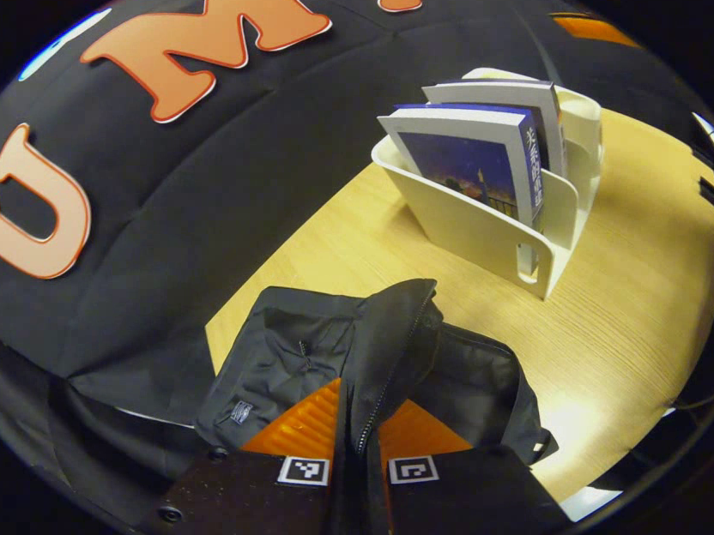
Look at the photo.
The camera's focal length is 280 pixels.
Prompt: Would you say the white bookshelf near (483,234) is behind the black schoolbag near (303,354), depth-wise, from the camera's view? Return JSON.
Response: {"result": false}

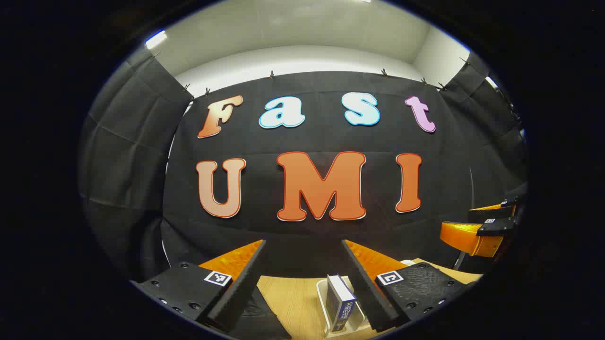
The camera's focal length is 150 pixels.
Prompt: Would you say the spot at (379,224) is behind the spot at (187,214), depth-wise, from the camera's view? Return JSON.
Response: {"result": false}

